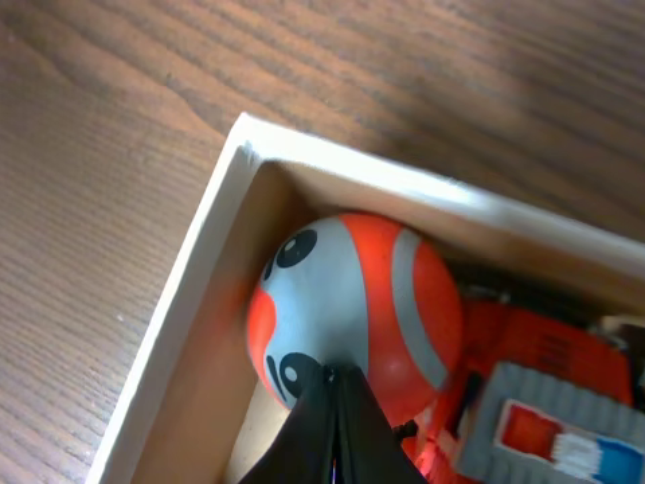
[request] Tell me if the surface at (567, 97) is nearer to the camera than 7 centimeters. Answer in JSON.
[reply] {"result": false}
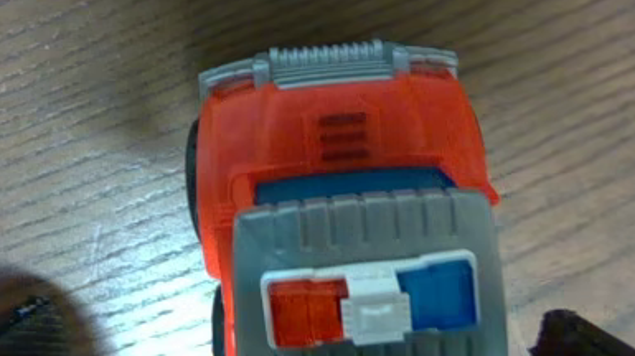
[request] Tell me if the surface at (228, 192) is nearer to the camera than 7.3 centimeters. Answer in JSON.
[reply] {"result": false}
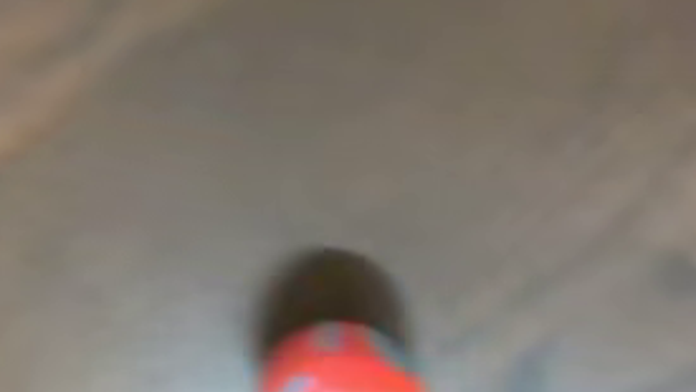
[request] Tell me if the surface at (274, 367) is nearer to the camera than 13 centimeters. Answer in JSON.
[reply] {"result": false}
